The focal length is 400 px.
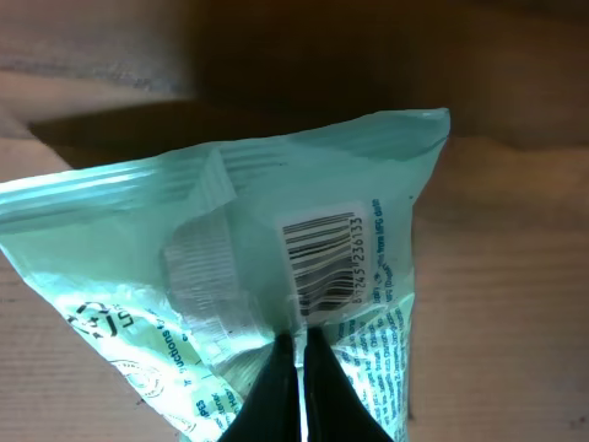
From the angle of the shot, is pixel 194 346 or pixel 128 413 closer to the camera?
pixel 194 346

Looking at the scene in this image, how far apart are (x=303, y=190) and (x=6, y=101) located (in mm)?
62

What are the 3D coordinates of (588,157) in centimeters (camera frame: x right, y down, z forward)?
(6.6, -1.4, 9.0)

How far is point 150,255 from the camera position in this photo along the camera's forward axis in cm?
8.9

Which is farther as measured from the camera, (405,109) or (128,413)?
(128,413)

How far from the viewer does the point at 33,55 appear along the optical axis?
0.073 metres

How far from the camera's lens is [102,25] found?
0.071 m

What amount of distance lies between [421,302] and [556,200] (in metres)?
0.042

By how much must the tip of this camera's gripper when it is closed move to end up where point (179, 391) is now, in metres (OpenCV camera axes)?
(-0.029, 0.012, 0.013)

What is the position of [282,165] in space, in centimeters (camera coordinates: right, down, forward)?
(-0.2, -1.2, 8.2)

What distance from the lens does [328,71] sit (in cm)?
7.7

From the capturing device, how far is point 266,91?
0.259 ft

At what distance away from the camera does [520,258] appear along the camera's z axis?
105 mm

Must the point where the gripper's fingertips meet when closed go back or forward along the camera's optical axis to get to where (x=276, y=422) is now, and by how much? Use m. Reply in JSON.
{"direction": "back", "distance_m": 0.038}

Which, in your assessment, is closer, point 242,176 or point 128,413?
point 242,176

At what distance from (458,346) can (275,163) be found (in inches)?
3.34

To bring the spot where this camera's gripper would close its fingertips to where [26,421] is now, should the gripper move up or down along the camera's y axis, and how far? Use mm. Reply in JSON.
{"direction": "down", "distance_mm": 36}

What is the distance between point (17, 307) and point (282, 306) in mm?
74

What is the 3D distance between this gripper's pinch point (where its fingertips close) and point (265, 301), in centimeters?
1.6

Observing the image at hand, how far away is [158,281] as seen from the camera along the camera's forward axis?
9.2cm

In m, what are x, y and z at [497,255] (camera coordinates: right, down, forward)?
(0.053, 0.009, 0.104)

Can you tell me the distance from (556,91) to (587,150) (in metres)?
0.018

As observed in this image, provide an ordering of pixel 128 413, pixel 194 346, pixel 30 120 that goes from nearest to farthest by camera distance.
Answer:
pixel 30 120 → pixel 194 346 → pixel 128 413

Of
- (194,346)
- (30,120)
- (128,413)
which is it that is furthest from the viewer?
(128,413)

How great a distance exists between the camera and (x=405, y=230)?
95 millimetres

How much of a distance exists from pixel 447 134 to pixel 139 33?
63 millimetres

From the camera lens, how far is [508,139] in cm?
8.7
